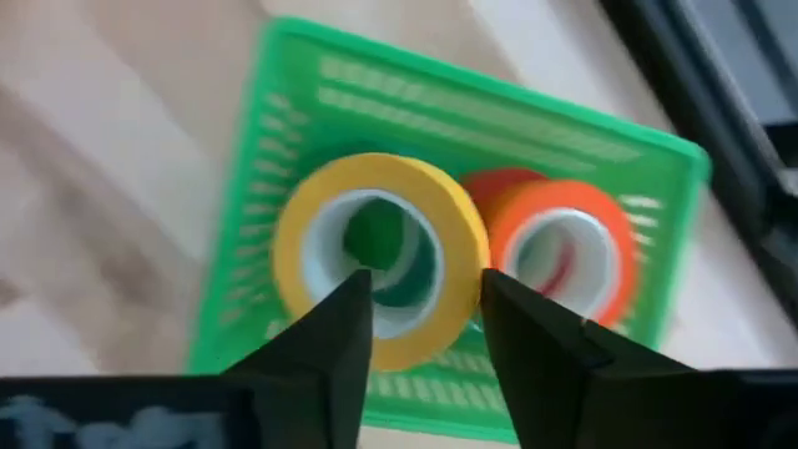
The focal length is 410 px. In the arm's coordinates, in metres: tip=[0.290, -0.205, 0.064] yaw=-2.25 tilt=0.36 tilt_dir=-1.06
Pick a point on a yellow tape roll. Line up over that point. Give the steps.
Yellow tape roll: at (379, 255)
Spot straight below the gripper: (436, 292)
Offset right in the picture ≈ -0.011 m
Offset up in the picture ≈ 0.005 m
Picture right, in the arm's axes = (cos(yaw), sin(yaw)) = (cos(-2.25), sin(-2.25)) = (-0.628, -0.778)
Picture up, in the arm's axes = (-sin(yaw), cos(yaw)) = (0.778, -0.628)
Move = offset right × picture right + offset up × picture up = -0.011 × (-0.628, -0.778) + 0.005 × (0.778, -0.628) = (0.011, 0.005) m
New position = tip + move = (0.290, -0.205) + (0.011, 0.005) = (0.301, -0.200) m
Length of the move = √(0.011² + 0.005²) = 0.012 m
Lined up before the move (within 0.02 m)? 0.012 < 0.02, so yes
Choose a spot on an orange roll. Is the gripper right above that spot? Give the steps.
Orange roll: at (567, 250)
Spot straight below the gripper: (436, 292)
Offset right in the picture ≈ 0.057 m
Offset up in the picture ≈ 0.007 m
Picture right, in the arm's axes = (cos(yaw), sin(yaw)) = (cos(-2.25), sin(-2.25)) = (-0.628, -0.778)
Picture up, in the arm's axes = (-sin(yaw), cos(yaw)) = (0.778, -0.628)
Move = offset right × picture right + offset up × picture up = 0.057 × (-0.628, -0.778) + 0.007 × (0.778, -0.628) = (-0.030, -0.049) m
New position = tip + move = (0.290, -0.205) + (-0.030, -0.049) = (0.260, -0.254) m
Length of the move = √((-0.030)² + (-0.049)²) = 0.057 m
Lined up (within 0.02 m)? 0.057 ≥ 0.02, so no
